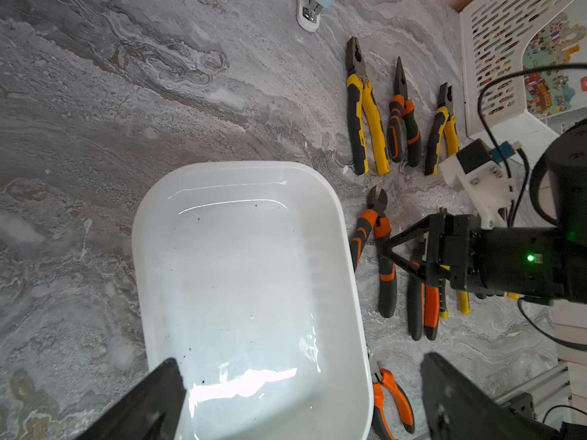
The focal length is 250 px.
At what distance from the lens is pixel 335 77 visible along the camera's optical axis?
0.324 meters

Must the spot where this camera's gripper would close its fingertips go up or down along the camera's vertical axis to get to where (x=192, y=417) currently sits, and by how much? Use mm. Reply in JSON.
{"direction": "down", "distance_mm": 102}

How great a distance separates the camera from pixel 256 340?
9.25 inches

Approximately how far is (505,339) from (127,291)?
1.969ft

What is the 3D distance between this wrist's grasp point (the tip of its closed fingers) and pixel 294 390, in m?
0.186

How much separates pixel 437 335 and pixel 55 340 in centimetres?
42.7

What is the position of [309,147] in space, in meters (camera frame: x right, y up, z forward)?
(0.020, 0.081, 0.293)

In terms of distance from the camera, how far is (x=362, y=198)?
320mm

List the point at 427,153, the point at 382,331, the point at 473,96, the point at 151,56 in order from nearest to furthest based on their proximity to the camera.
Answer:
1. the point at 151,56
2. the point at 382,331
3. the point at 427,153
4. the point at 473,96

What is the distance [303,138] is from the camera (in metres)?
0.292

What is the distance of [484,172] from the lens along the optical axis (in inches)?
9.43

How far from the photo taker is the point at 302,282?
0.262 metres

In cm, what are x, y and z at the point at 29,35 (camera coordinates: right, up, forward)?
(-19.6, 13.0, 19.4)

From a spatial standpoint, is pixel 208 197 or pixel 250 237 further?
pixel 250 237

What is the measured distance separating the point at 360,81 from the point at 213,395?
1.201ft

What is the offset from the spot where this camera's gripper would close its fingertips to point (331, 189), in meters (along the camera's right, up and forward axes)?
(0.030, 0.077, 0.123)

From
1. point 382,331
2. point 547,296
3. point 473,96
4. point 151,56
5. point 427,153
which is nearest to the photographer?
point 547,296

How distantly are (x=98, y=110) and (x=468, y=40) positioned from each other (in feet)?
1.992

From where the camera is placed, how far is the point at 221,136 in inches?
9.76

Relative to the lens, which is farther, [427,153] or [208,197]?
[427,153]

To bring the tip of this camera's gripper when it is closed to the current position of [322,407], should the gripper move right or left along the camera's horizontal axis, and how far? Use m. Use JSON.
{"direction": "right", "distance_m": 0.026}

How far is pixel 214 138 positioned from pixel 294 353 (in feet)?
0.711

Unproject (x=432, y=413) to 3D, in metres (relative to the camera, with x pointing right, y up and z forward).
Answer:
(0.050, -0.065, 0.086)

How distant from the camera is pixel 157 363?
0.146 metres

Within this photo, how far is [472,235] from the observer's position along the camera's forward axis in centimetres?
21.6

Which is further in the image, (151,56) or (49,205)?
(151,56)

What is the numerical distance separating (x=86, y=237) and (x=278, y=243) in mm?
156
